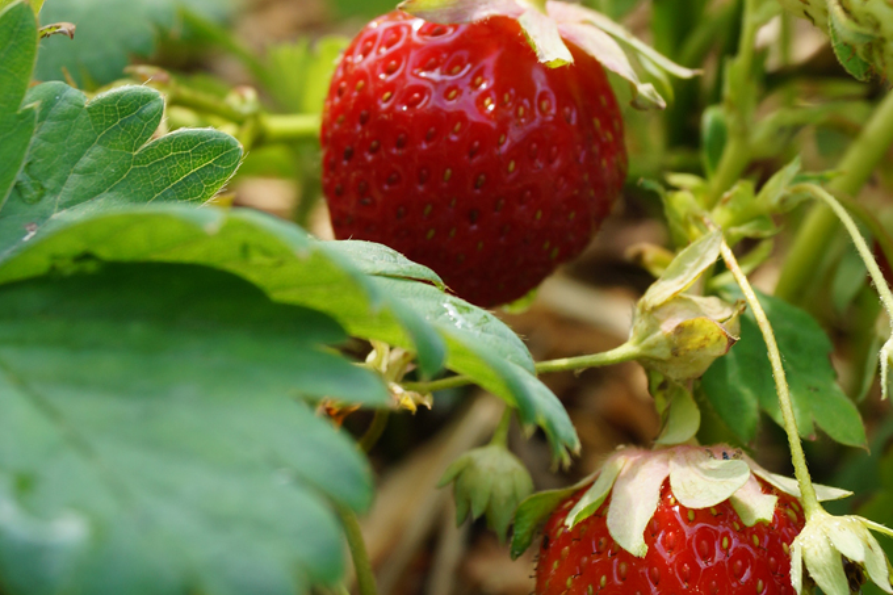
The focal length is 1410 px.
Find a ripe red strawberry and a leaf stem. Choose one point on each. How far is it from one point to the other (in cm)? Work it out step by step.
Ripe red strawberry: at (469, 151), depth ≈ 15.5 cm
Leaf stem: at (779, 380), depth ≈ 14.1 cm
Offset across the image ≈ 3.9 cm
Depth offset = 15.5 - 14.1 = 1.4 cm
Distance = sqrt(offset across the image^2 + depth offset^2) = sqrt(3.9^2 + 1.4^2) = 4.1 cm
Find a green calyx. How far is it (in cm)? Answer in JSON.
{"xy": [489, 485], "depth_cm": 15.2}
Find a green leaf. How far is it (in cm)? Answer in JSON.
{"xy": [309, 289], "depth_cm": 11.5}
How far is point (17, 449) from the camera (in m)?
0.102
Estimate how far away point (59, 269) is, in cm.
11.7
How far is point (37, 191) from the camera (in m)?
0.130
